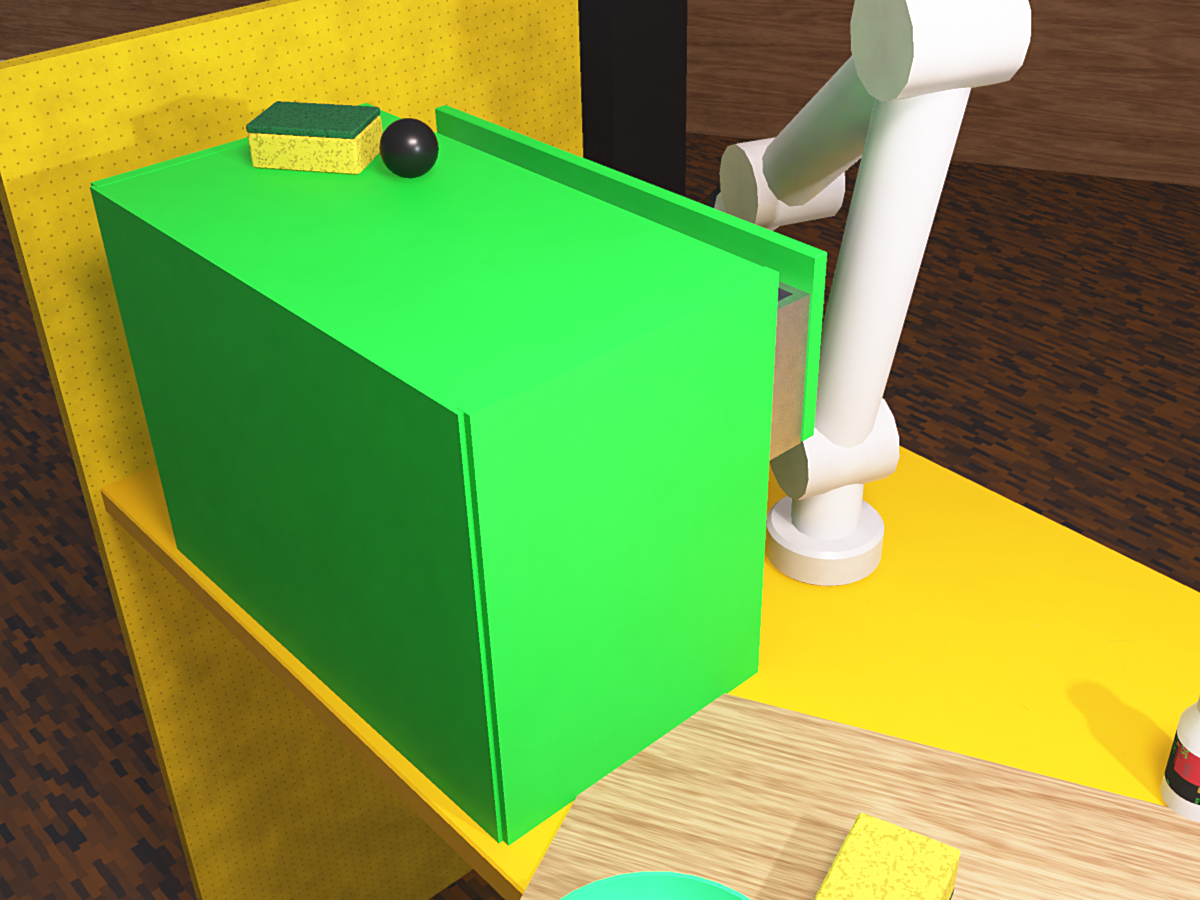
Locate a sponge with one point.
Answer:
(315, 137)

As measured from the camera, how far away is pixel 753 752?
3.166ft

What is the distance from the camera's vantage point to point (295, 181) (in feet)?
3.29

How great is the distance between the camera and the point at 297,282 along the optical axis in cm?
86.1

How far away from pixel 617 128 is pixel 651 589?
8.011 feet

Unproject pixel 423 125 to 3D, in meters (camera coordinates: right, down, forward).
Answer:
(-0.127, -0.233, 0.983)

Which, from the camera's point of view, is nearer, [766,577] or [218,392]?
[218,392]

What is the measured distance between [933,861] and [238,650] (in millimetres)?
860

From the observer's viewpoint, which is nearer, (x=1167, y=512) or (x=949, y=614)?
(x=949, y=614)

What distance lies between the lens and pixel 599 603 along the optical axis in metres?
0.86

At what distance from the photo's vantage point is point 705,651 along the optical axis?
974mm

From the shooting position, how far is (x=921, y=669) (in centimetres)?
103.6

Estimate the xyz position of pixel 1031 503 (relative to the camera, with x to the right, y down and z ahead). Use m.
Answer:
(0.819, 0.102, 2.600)

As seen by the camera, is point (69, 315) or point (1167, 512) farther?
point (1167, 512)

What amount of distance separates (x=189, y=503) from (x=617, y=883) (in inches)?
19.80

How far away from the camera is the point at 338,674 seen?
1.01 metres

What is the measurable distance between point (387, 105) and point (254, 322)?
0.50 metres

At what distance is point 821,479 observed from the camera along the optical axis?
3.492 feet
